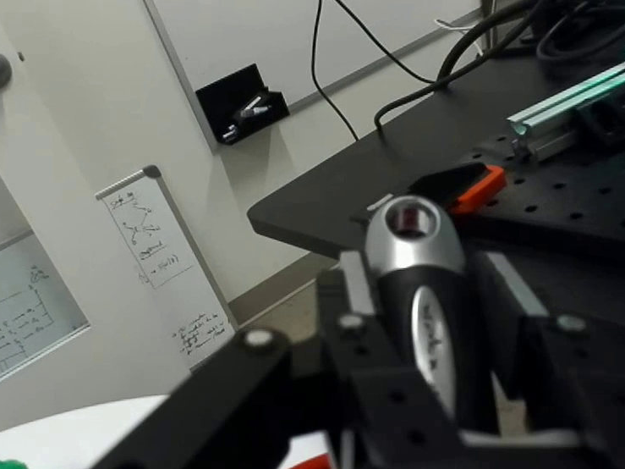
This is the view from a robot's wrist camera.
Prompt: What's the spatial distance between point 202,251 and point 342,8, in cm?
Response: ~79 cm

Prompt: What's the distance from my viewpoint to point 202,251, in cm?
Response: Roughly 175 cm from the viewpoint.

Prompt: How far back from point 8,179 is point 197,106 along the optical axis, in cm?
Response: 26 cm more distance.

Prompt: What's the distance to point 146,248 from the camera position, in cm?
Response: The depth is 165 cm.

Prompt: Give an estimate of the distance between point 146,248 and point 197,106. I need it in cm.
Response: roughly 40 cm

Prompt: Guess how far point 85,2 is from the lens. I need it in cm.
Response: I'd say 145 cm.

